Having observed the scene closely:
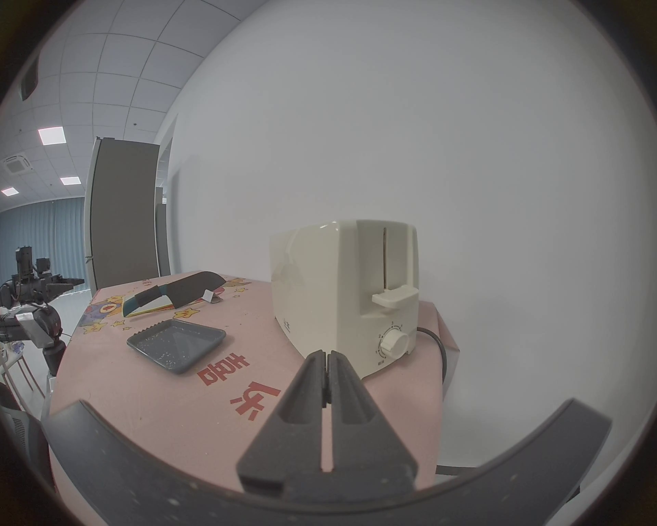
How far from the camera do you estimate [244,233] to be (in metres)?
0.659

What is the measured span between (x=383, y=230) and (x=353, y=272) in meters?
0.054

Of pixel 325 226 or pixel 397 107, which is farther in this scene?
pixel 397 107

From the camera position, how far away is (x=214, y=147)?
2.434 feet

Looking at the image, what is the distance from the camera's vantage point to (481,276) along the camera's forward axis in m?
0.298

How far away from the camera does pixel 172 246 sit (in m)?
1.237

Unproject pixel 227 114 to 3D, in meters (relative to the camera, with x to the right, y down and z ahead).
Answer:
(-0.522, -0.775, 0.674)

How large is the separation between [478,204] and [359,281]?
337mm

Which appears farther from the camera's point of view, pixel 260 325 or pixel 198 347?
pixel 260 325

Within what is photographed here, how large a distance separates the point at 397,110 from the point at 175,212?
1613 mm

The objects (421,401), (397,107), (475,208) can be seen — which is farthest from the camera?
(397,107)

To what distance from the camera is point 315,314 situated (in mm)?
161

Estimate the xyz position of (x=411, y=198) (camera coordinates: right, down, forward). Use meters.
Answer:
(0.183, -0.143, 0.354)

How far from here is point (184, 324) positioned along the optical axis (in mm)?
256

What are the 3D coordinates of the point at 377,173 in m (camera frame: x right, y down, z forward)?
(0.116, -0.212, 0.385)

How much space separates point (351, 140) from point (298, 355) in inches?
19.18

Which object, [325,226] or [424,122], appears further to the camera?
[424,122]

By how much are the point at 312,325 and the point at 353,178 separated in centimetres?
37.7

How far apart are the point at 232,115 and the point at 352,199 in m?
0.814

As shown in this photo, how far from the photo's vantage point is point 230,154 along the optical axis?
2.193ft

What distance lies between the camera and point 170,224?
49.04 inches

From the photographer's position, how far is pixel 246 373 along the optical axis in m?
0.173

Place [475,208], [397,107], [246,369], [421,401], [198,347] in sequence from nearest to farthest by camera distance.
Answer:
1. [421,401]
2. [246,369]
3. [198,347]
4. [475,208]
5. [397,107]
